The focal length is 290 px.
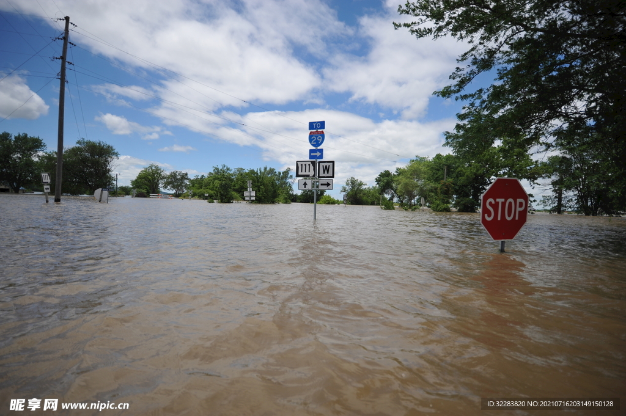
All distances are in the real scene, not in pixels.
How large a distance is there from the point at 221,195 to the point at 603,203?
47446 mm

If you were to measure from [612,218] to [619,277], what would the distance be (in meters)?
29.6

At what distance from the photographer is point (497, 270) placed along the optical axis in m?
4.59

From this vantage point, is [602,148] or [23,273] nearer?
[23,273]

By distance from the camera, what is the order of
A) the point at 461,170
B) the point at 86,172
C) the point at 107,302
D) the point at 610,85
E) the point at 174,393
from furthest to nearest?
the point at 86,172
the point at 461,170
the point at 610,85
the point at 107,302
the point at 174,393

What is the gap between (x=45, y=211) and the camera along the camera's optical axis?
14094mm

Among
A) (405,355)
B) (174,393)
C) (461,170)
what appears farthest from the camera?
(461,170)

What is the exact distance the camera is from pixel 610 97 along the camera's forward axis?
6.36m

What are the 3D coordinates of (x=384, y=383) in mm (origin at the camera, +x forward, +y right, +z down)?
(1668, 409, 1007)

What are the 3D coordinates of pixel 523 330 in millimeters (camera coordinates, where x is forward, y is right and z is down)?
(2363, 1713, 999)

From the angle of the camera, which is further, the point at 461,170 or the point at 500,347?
the point at 461,170

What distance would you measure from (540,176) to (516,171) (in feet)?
11.0

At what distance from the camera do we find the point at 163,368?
1.78 m

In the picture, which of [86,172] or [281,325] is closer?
[281,325]

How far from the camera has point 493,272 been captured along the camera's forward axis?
4.46 m

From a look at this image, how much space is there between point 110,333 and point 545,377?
9.70ft

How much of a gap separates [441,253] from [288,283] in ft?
12.6

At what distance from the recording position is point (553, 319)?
2596 millimetres

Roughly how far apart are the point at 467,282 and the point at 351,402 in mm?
2966

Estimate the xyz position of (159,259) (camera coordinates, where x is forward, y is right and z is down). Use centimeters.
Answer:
(466, -247, 83)

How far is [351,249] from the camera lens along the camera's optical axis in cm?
612

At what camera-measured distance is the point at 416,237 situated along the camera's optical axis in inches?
331

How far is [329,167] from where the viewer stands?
1255 centimetres
